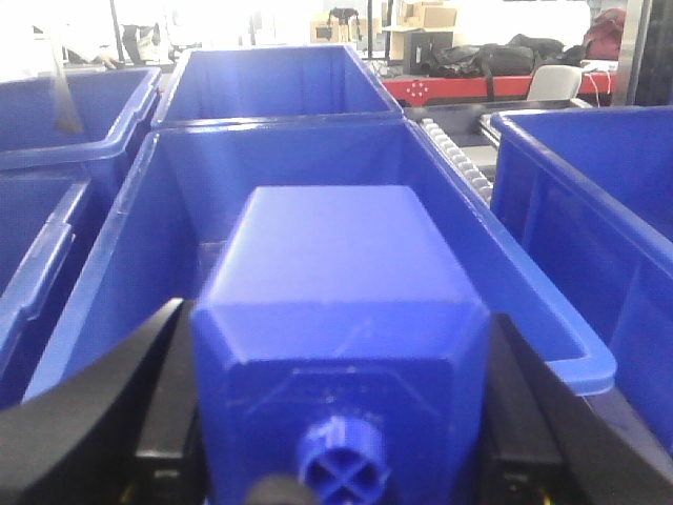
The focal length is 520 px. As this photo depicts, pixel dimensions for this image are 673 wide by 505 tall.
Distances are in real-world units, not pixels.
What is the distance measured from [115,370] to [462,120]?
1222 mm

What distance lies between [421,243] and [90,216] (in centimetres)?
51.1

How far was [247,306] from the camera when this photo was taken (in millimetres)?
76

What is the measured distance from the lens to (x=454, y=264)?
0.289 ft

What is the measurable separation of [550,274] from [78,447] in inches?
24.09

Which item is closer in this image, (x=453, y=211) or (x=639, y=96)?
(x=453, y=211)

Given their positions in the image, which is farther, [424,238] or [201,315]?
[424,238]

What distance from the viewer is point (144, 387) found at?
87 millimetres

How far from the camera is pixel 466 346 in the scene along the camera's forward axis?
71 mm

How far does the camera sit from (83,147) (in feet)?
1.84

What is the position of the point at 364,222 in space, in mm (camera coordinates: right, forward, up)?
(8, 106, 1)

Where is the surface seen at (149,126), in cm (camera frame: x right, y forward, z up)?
(-23.4, 70.1, 13.8)

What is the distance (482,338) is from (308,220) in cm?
4.5

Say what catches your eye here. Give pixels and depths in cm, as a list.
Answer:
- open bin [505, 264]: 42.9 cm

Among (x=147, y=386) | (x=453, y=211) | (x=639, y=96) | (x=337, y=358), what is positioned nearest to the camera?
(x=337, y=358)

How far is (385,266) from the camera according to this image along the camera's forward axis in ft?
0.28

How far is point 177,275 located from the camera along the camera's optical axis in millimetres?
650

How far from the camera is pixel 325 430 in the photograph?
0.235 ft
